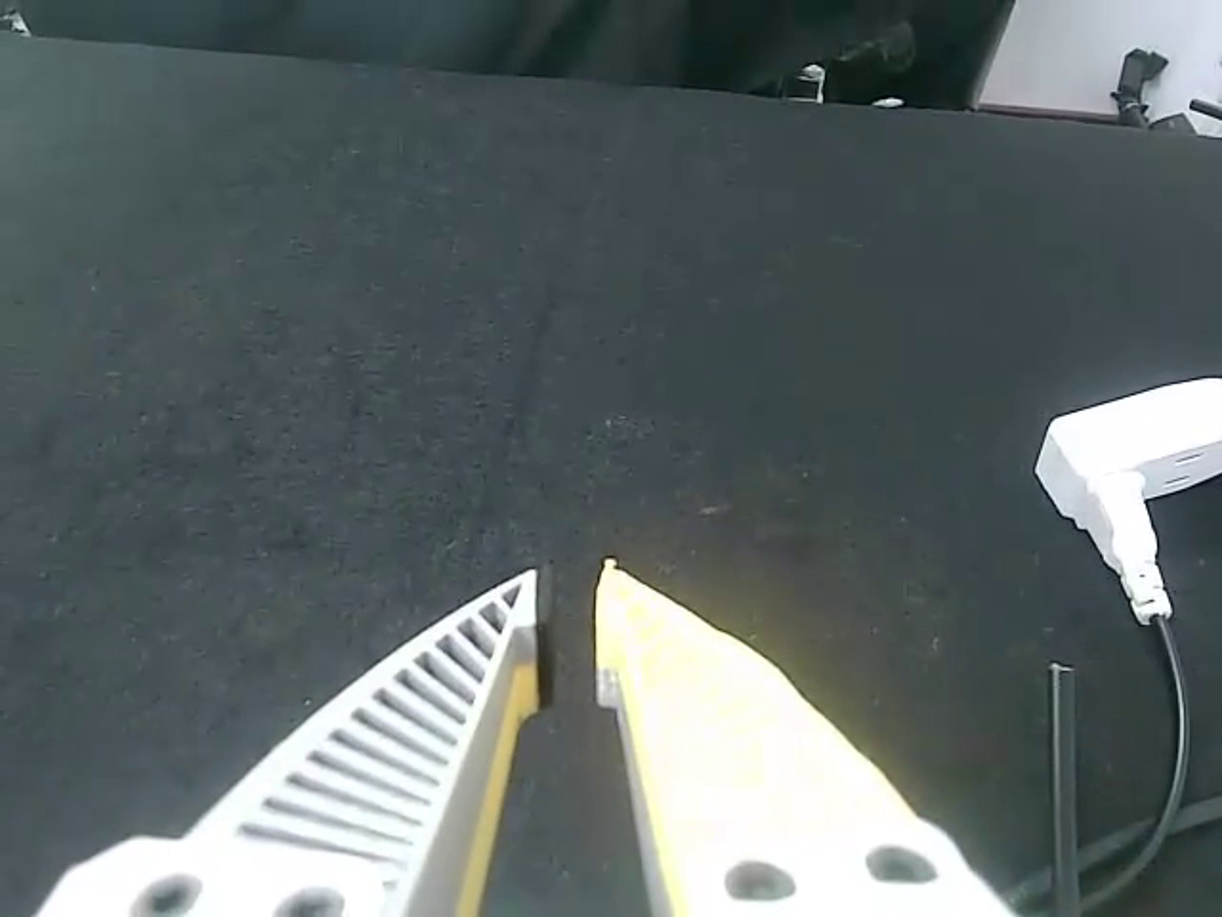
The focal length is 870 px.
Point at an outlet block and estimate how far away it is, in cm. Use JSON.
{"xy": [1140, 451], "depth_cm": 23.4}
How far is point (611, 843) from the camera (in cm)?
19.7
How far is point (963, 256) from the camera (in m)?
0.327
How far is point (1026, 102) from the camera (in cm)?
131.3
